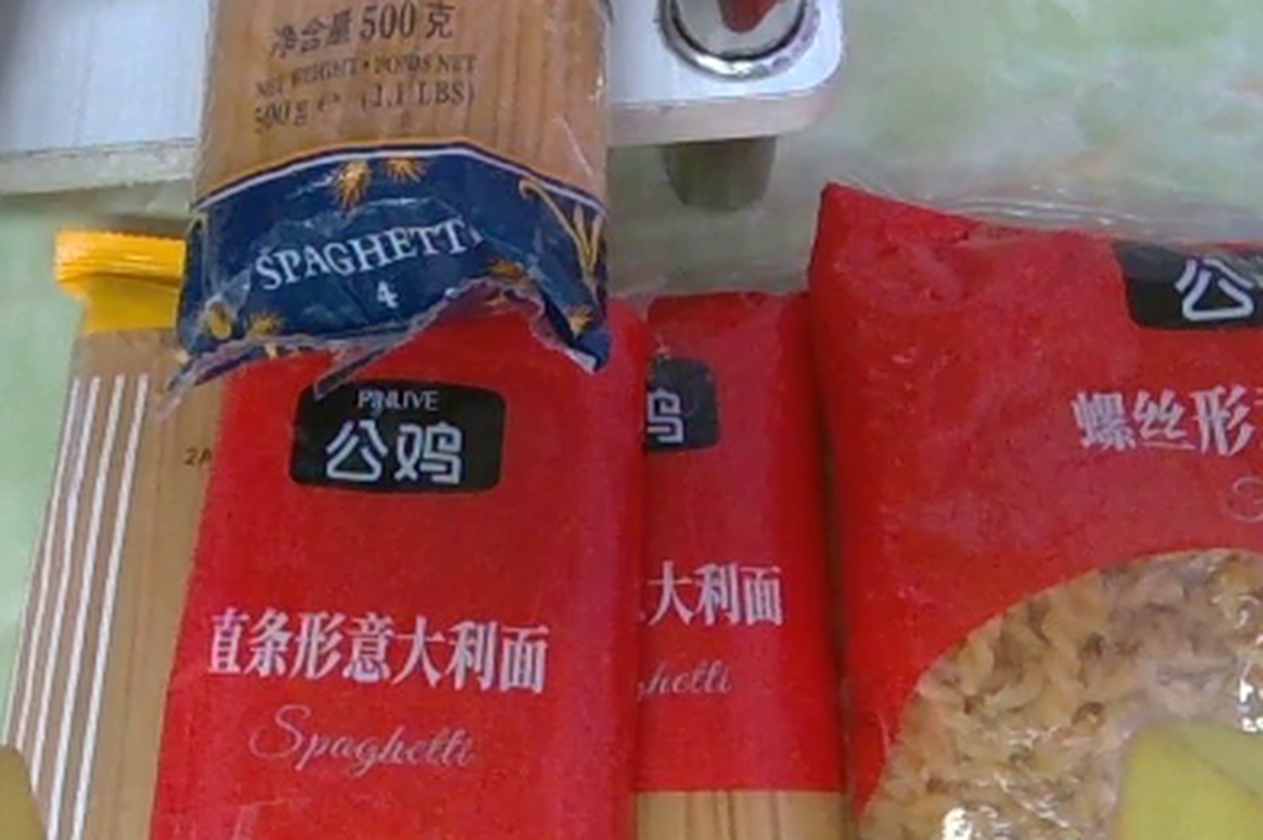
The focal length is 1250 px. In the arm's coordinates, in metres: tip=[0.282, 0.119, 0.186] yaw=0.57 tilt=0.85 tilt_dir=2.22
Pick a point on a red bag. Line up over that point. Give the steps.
Red bag: at (1187, 597)
Where the gripper would land: (657, 830)
Offset right in the picture ~ 0.096 m
Offset up in the picture ~ 0.036 m
Picture right, in the arm's axes = (cos(yaw), sin(yaw)) = (cos(0.57), sin(0.57)) = (0.842, 0.540)
Picture up, in the arm's axes = (-sin(yaw), cos(yaw)) = (-0.540, 0.842)
Move = offset right * picture right + offset up * picture up = 0.096 * (0.842, 0.540) + 0.036 * (-0.540, 0.842) = (0.061, 0.082) m
Target = tip + move = (0.282, 0.119) + (0.061, 0.082) = (0.343, 0.201) m
Distance to move = sqrt(0.061**2 + 0.082**2) = 0.102 m
Already lined up (within 0.02 m)? 0.102 >= 0.02, so no
